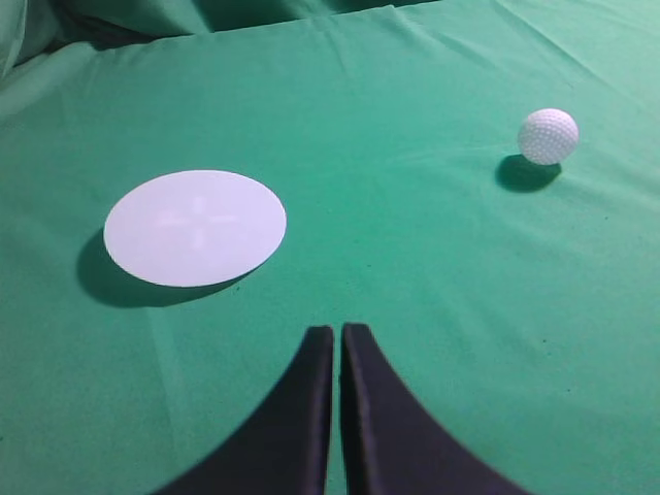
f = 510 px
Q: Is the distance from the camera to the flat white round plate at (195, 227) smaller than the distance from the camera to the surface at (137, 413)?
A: No
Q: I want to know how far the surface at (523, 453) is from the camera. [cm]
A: About 21.9 cm.
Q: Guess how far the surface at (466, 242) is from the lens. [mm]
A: Looks like 319 mm.
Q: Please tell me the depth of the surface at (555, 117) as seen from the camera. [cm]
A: Maybe 35.0 cm.
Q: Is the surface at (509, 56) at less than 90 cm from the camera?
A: Yes
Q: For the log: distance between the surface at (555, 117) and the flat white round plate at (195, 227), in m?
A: Best guess: 0.256 m.
